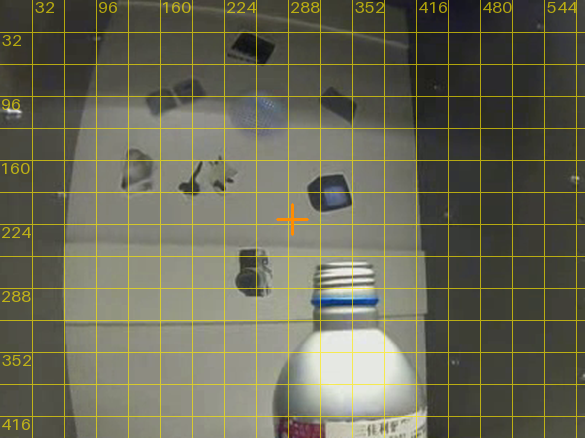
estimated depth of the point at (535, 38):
13.2 inches
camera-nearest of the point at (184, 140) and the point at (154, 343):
the point at (154, 343)
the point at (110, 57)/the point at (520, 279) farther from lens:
the point at (110, 57)
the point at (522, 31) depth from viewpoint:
13.8 inches
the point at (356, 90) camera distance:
19.7 inches
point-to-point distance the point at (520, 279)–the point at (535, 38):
9.5 inches
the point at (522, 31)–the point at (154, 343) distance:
17.5 inches
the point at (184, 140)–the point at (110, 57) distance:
5.4 inches
